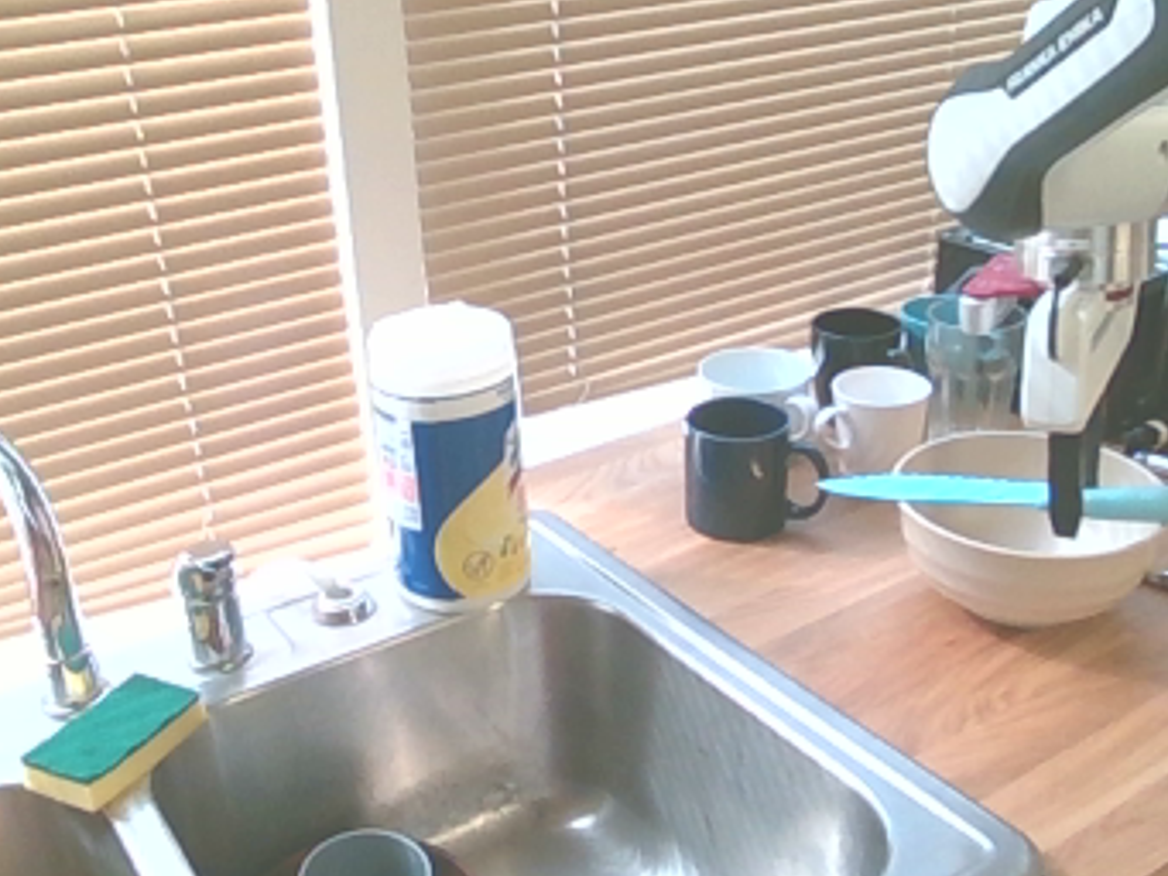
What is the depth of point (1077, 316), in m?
0.80
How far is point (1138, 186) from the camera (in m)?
0.73
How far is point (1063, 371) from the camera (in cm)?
80.5
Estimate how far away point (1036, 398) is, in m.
0.82
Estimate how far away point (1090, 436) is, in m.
0.94
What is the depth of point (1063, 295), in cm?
81.3
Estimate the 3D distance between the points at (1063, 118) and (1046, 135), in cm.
1.7
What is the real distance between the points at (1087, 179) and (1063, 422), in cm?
16.3
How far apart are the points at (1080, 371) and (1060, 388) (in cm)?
1.5
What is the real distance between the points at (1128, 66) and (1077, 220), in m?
0.15
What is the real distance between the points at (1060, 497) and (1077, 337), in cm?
13.7
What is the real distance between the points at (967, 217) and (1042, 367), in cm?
12.3
